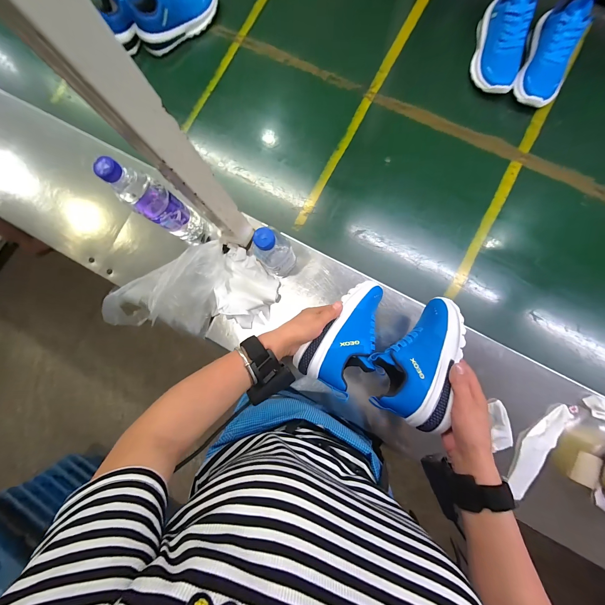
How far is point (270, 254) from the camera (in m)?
0.443
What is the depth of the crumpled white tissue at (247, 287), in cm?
53.7
